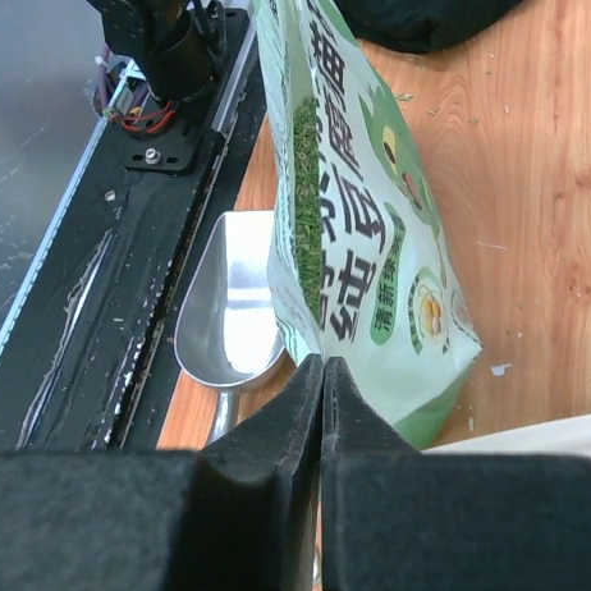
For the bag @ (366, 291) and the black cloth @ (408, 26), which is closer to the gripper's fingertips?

the bag

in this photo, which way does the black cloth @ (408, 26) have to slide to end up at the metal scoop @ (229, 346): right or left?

left

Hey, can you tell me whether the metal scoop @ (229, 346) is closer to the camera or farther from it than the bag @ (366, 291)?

farther

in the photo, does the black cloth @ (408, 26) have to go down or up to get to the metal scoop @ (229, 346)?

down

